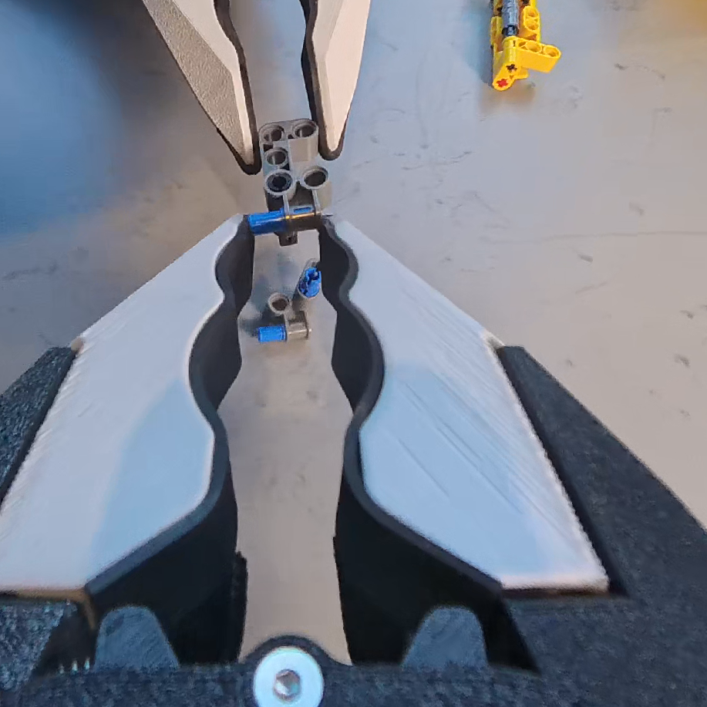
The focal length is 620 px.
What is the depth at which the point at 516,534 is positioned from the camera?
0.239 ft

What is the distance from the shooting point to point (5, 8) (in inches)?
8.49

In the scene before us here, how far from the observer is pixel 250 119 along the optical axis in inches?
5.88

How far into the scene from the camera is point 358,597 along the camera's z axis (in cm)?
17.2

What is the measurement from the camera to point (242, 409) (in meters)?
0.18

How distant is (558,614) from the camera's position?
2.62 inches
